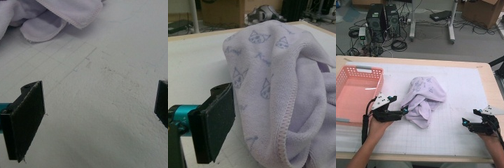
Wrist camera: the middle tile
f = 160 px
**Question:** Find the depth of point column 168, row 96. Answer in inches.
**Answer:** 8.6 inches.

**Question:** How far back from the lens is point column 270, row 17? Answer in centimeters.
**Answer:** 232.9 centimeters.

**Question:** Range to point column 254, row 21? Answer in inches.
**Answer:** 93.9 inches.

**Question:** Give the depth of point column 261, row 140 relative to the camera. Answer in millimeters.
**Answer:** 126 millimeters.

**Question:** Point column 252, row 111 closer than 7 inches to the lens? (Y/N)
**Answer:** Y.

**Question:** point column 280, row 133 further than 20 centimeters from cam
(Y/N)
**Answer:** N.

